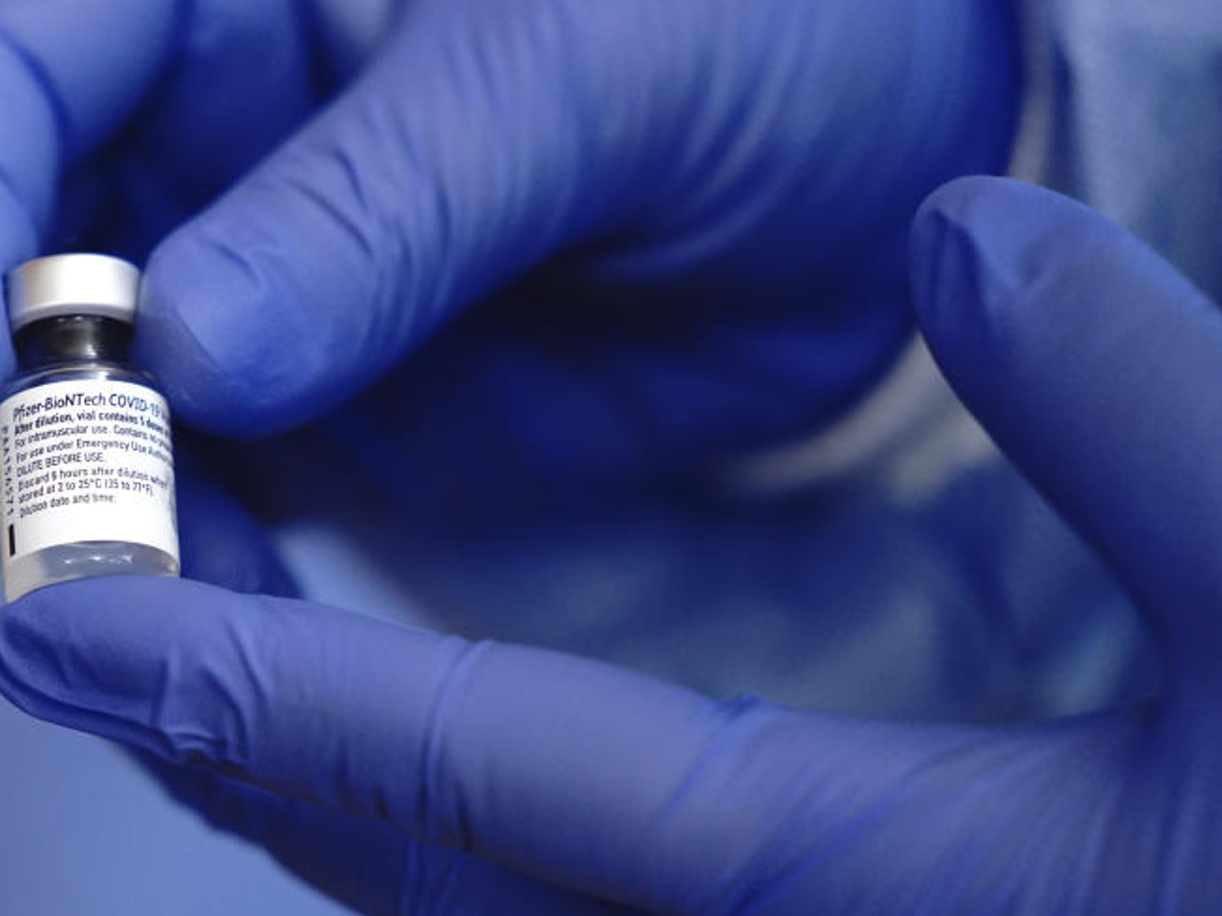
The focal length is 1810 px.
length the glass neck of vial located at (x=72, y=340) please
(1) 0.5 in
(2) 1.8 in
(3) 0.9 in
1
Where along the depth axis is the vial label located at (x=85, y=466), counting from the camera?
(1) 4.4 in
(2) 6.4 in
2
how long is the thing, the white vial cap located at (x=72, y=288)
0.5 in
How much distance lies between the white vial cap located at (x=72, y=288) and the vaccine vial located at (x=81, y=432), point to point?
0.7 in
